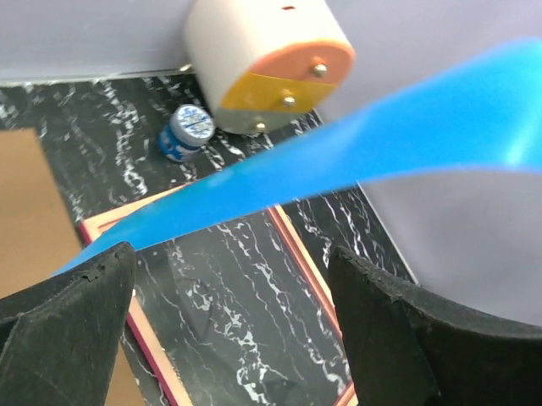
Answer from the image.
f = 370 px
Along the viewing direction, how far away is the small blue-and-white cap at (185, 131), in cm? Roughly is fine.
Approximately 53 cm.
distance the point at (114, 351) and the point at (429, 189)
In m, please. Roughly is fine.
Approximately 0.85 m.
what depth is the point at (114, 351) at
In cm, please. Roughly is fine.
Approximately 12 cm.
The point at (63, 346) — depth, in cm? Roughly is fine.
Approximately 8 cm.
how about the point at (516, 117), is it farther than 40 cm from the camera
No.
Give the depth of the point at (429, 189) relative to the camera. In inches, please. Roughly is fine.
Approximately 34 in.
